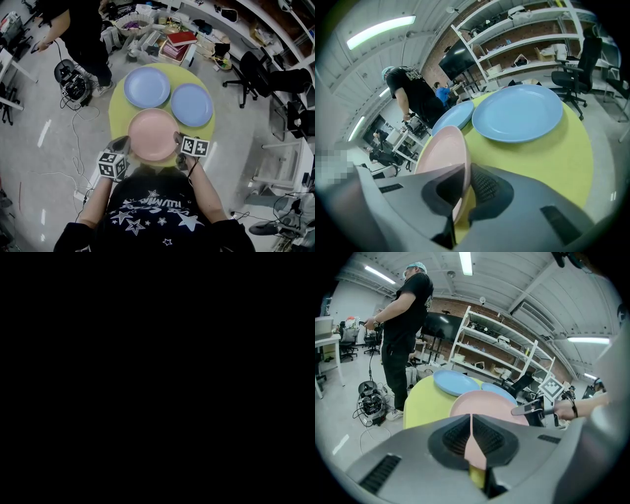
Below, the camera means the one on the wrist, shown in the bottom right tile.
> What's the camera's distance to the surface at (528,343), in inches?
65.3 in
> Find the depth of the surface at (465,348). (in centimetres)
225.3 cm
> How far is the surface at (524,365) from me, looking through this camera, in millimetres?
2305 mm
